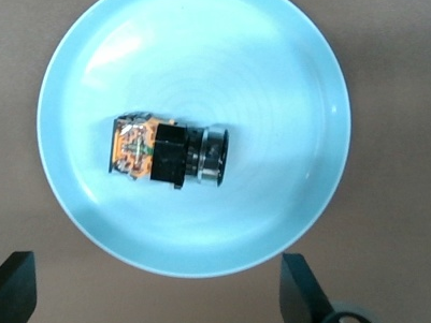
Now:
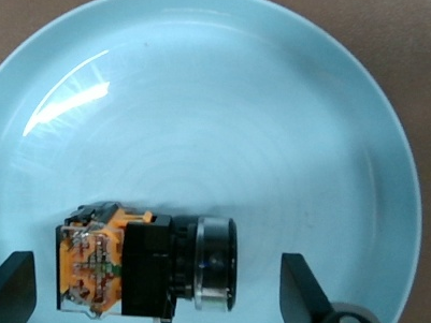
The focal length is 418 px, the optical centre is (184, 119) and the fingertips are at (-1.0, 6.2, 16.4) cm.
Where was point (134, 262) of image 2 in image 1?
[161, 147]
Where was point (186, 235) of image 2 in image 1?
[196, 136]
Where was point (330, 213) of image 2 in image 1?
[293, 135]
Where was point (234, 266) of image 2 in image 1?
[224, 158]
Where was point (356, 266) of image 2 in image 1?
[305, 172]
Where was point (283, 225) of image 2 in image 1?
[260, 140]
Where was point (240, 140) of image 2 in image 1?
[238, 80]
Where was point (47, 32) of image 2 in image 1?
out of view
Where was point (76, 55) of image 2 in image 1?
[134, 9]
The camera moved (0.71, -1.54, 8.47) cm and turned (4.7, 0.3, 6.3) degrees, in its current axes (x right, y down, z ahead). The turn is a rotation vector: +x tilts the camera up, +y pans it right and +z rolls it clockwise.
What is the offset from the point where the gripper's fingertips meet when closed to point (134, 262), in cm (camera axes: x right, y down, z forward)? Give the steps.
Match in image 1: (161, 147)
Lens distortion: small
Without the rotation = (161, 147) rotated by (-4.7, -0.3, -6.3) degrees = (164, 184)
Disparity in y = 184 − 262 = -78 px
Pixels from centre = 184 − 119 = 65 px
Depth = (focal length × move down − pixels from centre × move ahead) ÷ disparity = (418 × (-1.54) − 65 × 8.47) ÷ (-78) = (-643.72 − 550.55) ÷ (-78) = -1194.27 ÷ (-78) = 15.3 cm
Right of the camera = (x − centre x) × depth ÷ focal length = (134 − 184) × 15.3 ÷ 418 = -1.8 cm
Down from the camera = (y − centre y) × depth ÷ focal length = (262 − 119) × 15.3 ÷ 418 = 5.2 cm
Offset = (right, down, depth) − fingertips = (-1.8, 5.2, 15.3) − (-1.0, 6.2, 16.4) = (-0.8, -1.0, -1.1) cm
Is that point where the fingertips would close? maybe
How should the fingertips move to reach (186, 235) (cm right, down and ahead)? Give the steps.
Match in image 1: (196, 136)
Lens distortion: small
Without the rotation = (196, 136) rotated by (-4.7, -0.3, -6.3) degrees = (198, 169)
Disparity in y = 169 − 235 = -66 px
Pixels from centre = 169 − 119 = 50 px
Depth = (focal length × move down − pixels from centre × move ahead) ÷ disparity = (418 × (-1.54) − 50 × 8.47) ÷ (-66) = (-643.72 − 423.5) ÷ (-66) = -1067.22 ÷ (-66) = 16.2 cm
Right of the camera = (x − centre x) × depth ÷ focal length = (186 − 184) × 16.2 ÷ 418 = 0.1 cm
Down from the camera = (y − centre y) × depth ÷ focal length = (235 − 119) × 16.2 ÷ 418 = 4.5 cm
Offset = (right, down, depth) − fingertips = (0.1, 4.5, 16.2) − (-1.0, 6.2, 16.4) = (1.1, -1.7, -0.2) cm
Is that point where the fingertips would close? maybe
